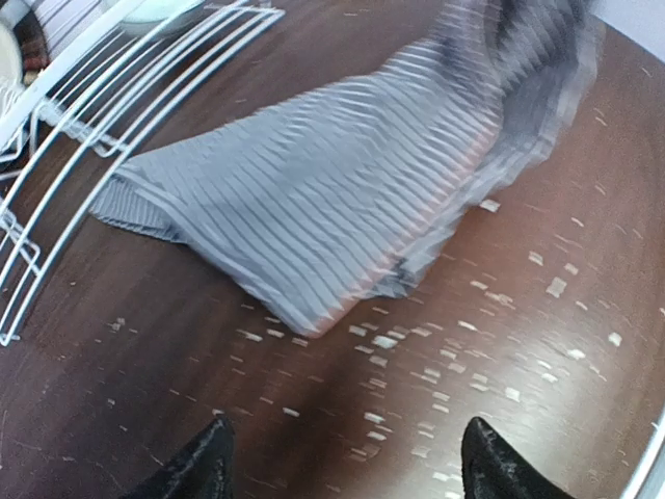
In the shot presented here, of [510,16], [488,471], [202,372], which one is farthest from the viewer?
[202,372]

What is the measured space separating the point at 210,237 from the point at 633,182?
11.75 inches

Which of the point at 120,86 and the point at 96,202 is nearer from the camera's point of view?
the point at 96,202

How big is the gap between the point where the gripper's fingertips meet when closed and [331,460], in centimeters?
8.0

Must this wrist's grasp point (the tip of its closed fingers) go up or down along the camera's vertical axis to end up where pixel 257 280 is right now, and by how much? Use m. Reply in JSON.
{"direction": "up", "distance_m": 0.043}

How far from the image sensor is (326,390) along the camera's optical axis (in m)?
0.170

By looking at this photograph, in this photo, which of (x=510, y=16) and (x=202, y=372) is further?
(x=202, y=372)

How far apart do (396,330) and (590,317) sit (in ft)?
0.395

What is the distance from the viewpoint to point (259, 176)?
18.9 centimetres

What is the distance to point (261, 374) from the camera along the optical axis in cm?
17.5

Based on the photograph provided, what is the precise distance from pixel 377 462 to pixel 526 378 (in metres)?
0.090

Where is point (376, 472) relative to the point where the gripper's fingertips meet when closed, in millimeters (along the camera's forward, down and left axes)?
(60, 55, -16)

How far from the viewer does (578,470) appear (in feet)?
0.462

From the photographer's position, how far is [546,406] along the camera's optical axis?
0.156 metres

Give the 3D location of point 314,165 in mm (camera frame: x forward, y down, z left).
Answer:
(193, -53, 16)

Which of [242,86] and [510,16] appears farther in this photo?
[242,86]

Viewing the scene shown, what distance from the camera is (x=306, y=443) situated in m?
0.161

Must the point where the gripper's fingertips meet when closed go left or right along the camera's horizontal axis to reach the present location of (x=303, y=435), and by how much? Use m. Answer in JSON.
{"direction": "left", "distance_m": 0.021}

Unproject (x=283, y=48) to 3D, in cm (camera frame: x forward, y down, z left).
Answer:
(26.8, -18.6, 5.2)

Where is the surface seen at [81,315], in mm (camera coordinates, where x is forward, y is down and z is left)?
(192, 39, 179)

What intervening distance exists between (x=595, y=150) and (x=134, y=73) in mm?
419

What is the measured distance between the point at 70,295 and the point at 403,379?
0.232m

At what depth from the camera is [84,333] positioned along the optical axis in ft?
0.617

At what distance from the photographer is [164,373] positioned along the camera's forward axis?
0.177 m

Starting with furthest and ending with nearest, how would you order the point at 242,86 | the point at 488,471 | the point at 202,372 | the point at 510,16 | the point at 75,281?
the point at 242,86 > the point at 75,281 > the point at 202,372 > the point at 510,16 > the point at 488,471

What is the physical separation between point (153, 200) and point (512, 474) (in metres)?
0.216

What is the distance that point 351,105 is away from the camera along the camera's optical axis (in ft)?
0.689
